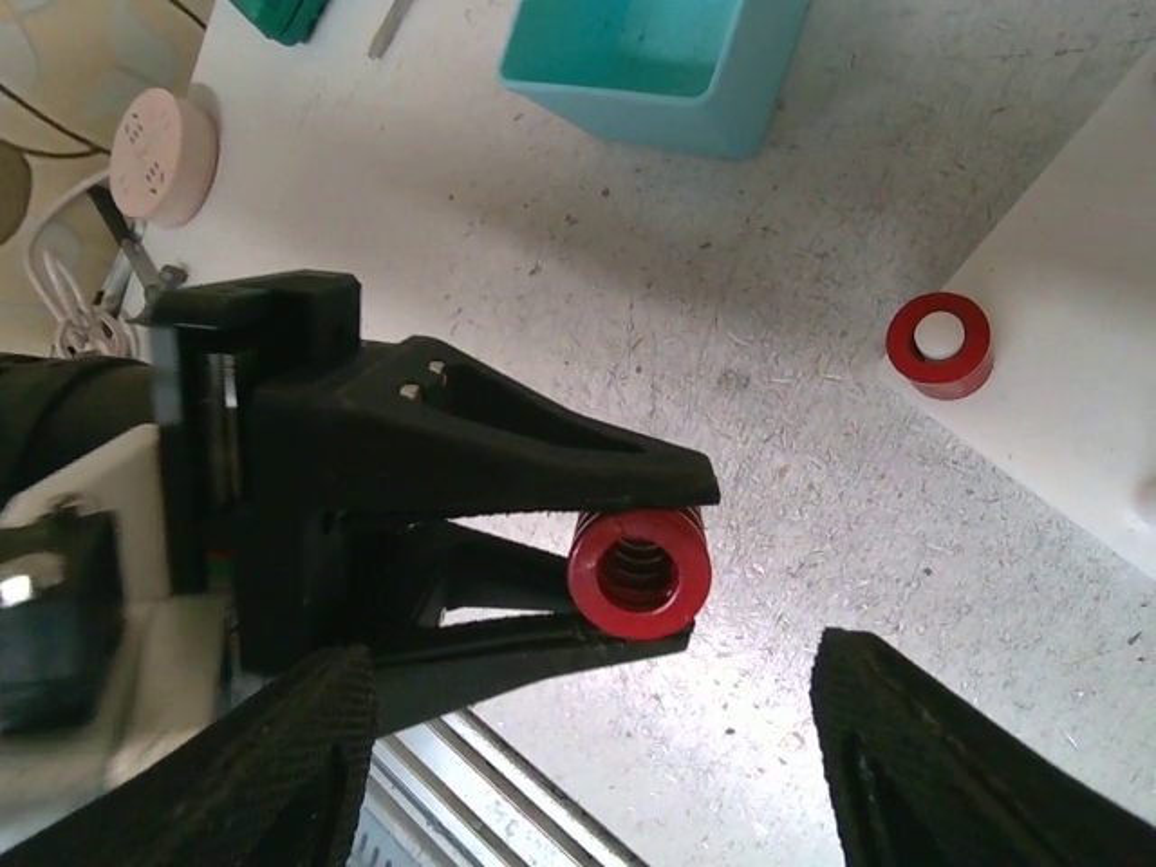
Is the large red spring at pixel column 640, row 564's width under 0.04 m? (yes/no) -> Yes
How far is the large red spring at pixel column 640, row 564 from me, looking through this camera? -> 0.153 m
